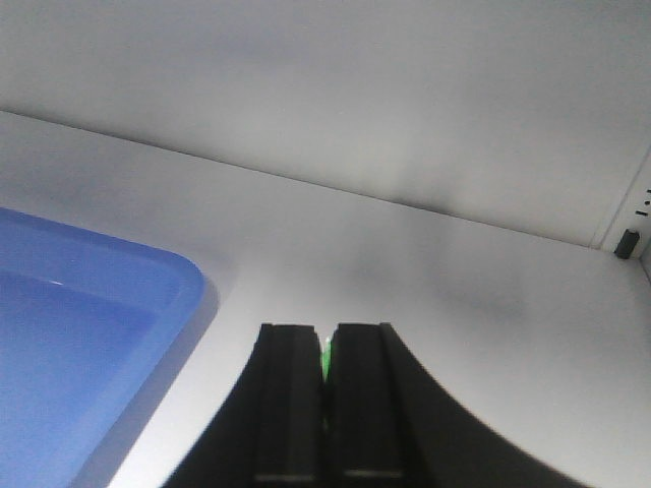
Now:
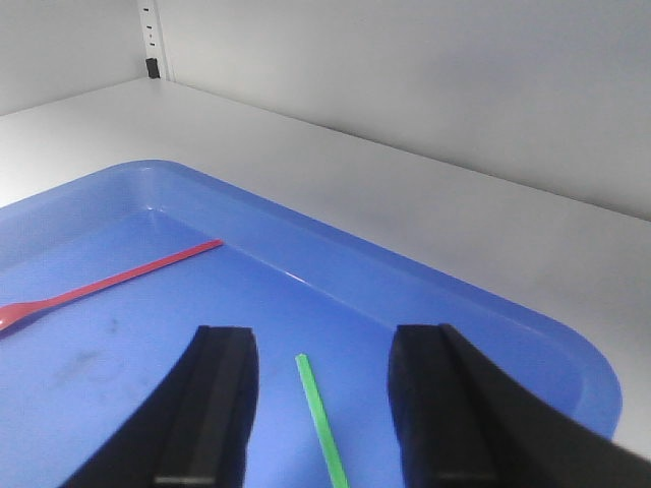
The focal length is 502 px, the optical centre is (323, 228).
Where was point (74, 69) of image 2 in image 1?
out of view
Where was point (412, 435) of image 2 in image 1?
on the gripper
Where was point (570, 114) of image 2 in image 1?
[216, 95]
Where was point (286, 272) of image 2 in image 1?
out of view
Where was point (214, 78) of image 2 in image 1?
out of view
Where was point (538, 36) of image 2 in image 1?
[179, 32]
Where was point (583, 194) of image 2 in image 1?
[240, 158]
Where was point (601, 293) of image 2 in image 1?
[233, 230]
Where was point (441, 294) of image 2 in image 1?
[85, 246]
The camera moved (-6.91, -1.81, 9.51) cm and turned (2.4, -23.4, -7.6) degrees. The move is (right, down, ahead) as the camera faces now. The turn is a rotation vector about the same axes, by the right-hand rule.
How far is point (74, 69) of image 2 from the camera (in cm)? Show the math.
Match in image 1: out of view, so can't triangulate
Depth ≈ 57.3 cm
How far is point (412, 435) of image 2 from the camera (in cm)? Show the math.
Match in image 1: it moves with the camera, so can't triangulate
Depth ≈ 8.3 cm
